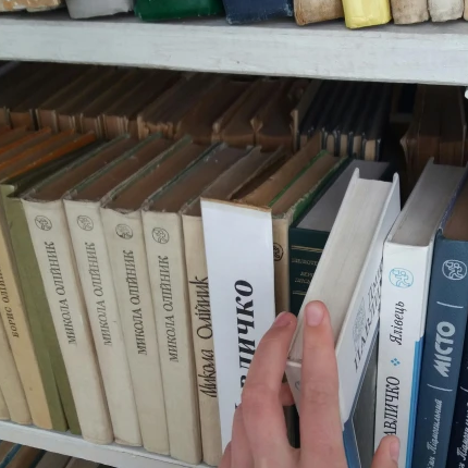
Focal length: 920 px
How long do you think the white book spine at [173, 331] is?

17.8 centimeters

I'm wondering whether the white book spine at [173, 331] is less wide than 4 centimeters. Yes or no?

yes

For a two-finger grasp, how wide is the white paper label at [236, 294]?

4.2 centimeters

